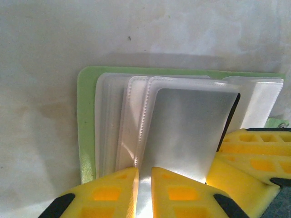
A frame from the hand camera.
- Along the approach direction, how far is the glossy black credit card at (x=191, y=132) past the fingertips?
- roughly 1.5 cm
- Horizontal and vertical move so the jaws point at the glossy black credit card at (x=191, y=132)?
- right 2.6 cm; up 1.7 cm
